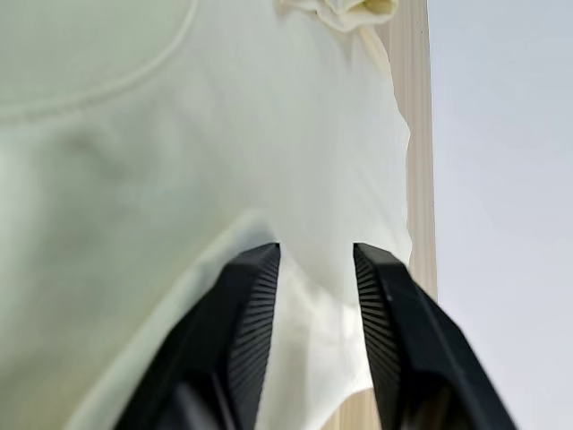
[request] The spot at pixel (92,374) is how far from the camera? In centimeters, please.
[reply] 8.9
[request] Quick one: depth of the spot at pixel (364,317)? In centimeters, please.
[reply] 7.9
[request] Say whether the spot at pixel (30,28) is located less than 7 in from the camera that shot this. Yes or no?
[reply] Yes
